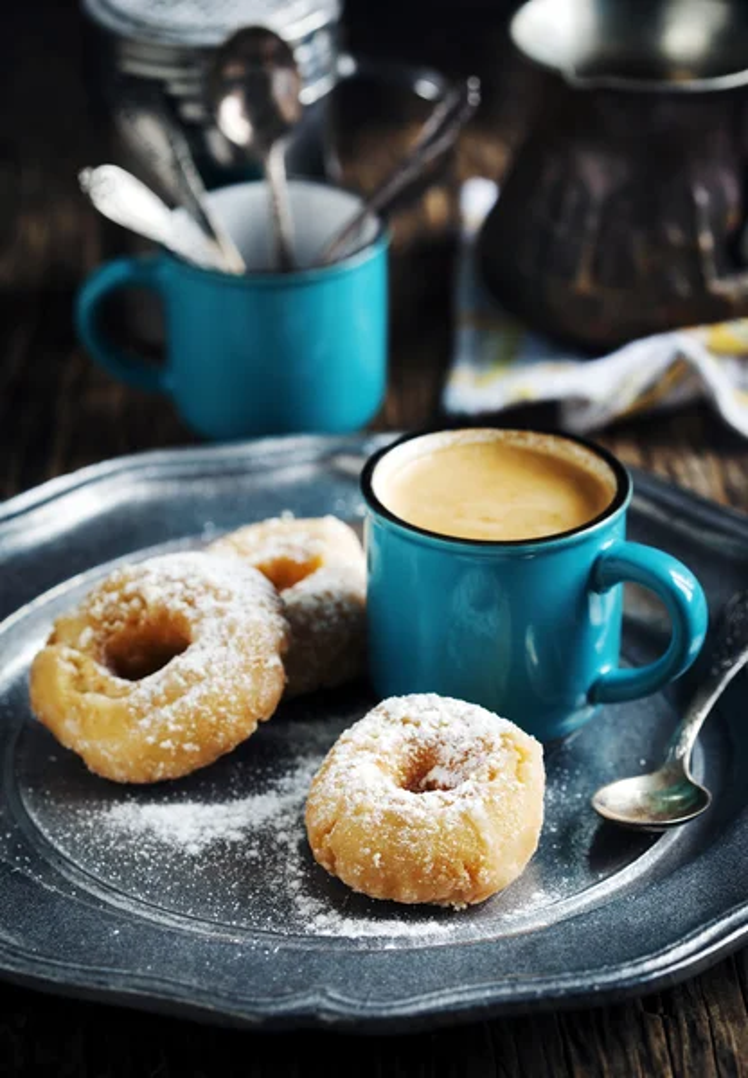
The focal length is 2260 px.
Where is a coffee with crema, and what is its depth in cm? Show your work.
Location: (495, 484)
Edges: (374, 482), (615, 487)
Size in pixels = √((615 - 374)² + (487 - 482)²) = 241 px
Physical size ≈ 6.3 cm
Depth = focal length · physical size / size in pixels = 2260 · 6.3 / 241 = 59.1 cm
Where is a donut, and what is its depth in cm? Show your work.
Location: (162, 667)
Edges: (51, 730), (279, 602)
Size in pixels = √((279 - 51)² + (730 - 602)²) = 261 px
Physical size ≈ 6.6 cm
Depth = focal length · physical size / size in pixels = 2260 · 6.6 / 261 = 57.1 cm
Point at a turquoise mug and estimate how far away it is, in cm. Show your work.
Location: (516, 608)
Edges: (369, 579), (700, 644)
Size in pixels = √((700 - 369)² + (644 - 579)²) = 337 px
Physical size ≈ 8.4 cm
Depth = focal length · physical size / size in pixels = 2260 · 8.4 / 337 = 56.3 cm
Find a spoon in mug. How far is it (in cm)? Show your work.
Location: (259, 112)
Edges: (245, 27), (290, 268)
Size in pixels = √((290 - 245)² + (268 - 27)²) = 245 px
Physical size ≈ 7.9 cm
Depth = focal length · physical size / size in pixels = 2260 · 7.9 / 245 = 72.9 cm
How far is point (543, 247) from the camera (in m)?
0.778
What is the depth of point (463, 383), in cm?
77.3
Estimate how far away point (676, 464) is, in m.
0.754
